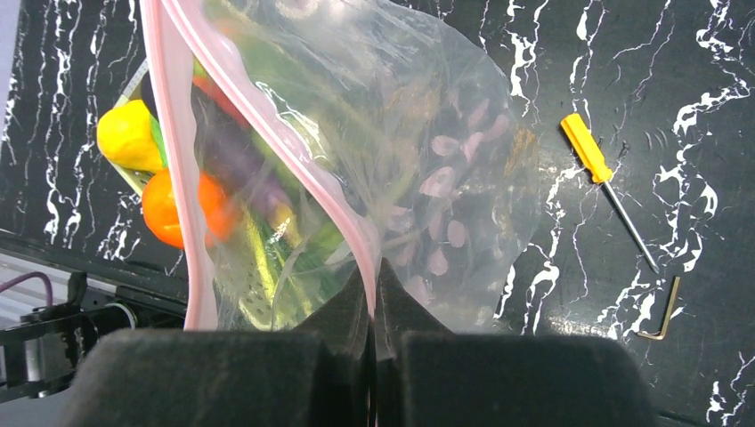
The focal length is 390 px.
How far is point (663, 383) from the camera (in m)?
0.346
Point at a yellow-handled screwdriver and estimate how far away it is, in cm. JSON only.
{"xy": [583, 141], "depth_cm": 35.1}
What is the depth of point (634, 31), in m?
0.354
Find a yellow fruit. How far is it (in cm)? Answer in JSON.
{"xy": [126, 144], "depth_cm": 37.1}
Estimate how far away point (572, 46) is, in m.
0.368
